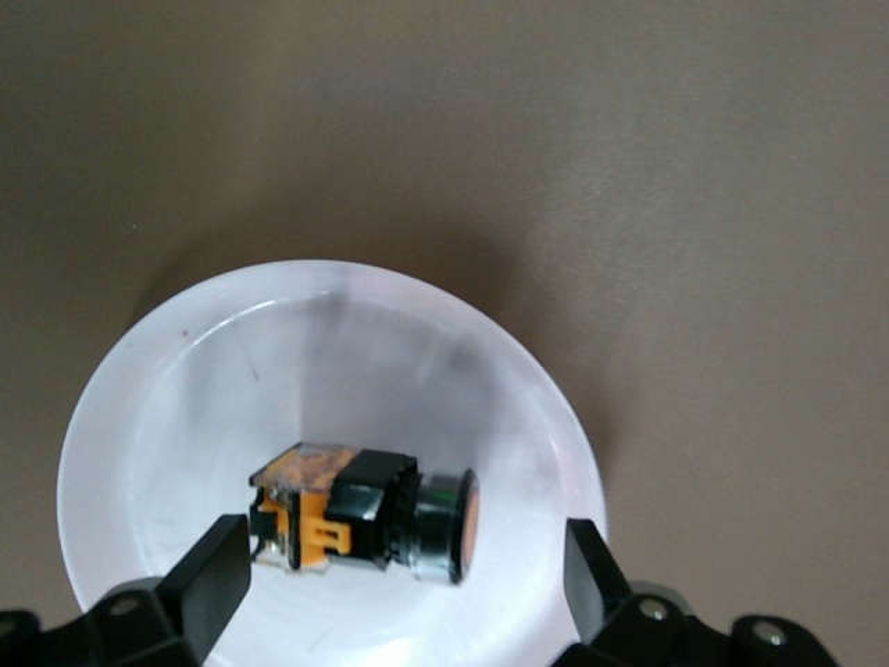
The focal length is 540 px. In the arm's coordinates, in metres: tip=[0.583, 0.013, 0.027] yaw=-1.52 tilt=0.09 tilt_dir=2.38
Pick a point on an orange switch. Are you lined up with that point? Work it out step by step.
Orange switch: at (364, 512)
Going straight down, the gripper lands at: (412, 531)
Offset right in the image ~ -0.013 m
Offset up in the image ~ 0.010 m
Image right, in the arm's axes = (cos(yaw), sin(yaw)) = (cos(-1.52), sin(-1.52)) = (0.051, -0.999)
Image up, in the arm's axes = (-sin(yaw), cos(yaw)) = (0.999, 0.051)
Move = offset right * image right + offset up * image up = -0.013 * (0.051, -0.999) + 0.010 * (0.999, 0.051) = (0.009, 0.013) m
Goal = tip + move = (0.583, 0.013) + (0.009, 0.013) = (0.592, 0.026) m
Distance to move = sqrt(0.009**2 + 0.013**2) = 0.016 m
Lined up (within 0.02 m)? 0.016 < 0.02, so yes
